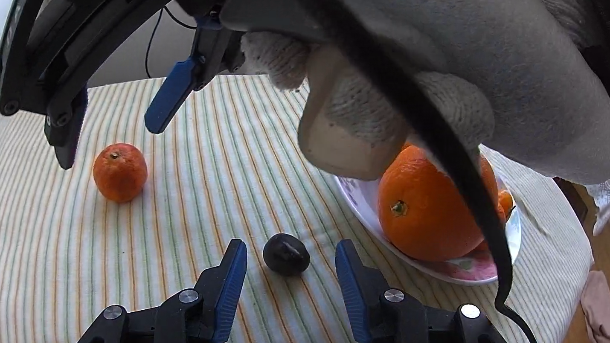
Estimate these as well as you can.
<question>Suppose the frame gets spun around a half turn. Would the small orange fruit at (120, 169) then be to the left or right of the dark round fruit at (286, 256)?</question>
<answer>right</answer>
<question>When shrinking the frame from the right edge only, which survives the crop longest, the dark round fruit at (286, 256) or the small orange fruit at (120, 169)?</question>
<answer>the small orange fruit</answer>
<question>To centre the big orange at (425, 217) by trimming the frame, which side should I trim, left or right?</question>
<answer>left</answer>
<question>If the big orange at (425, 217) must end up exactly halfway across the photo, which way does it travel, right or left?</question>
<answer>left</answer>
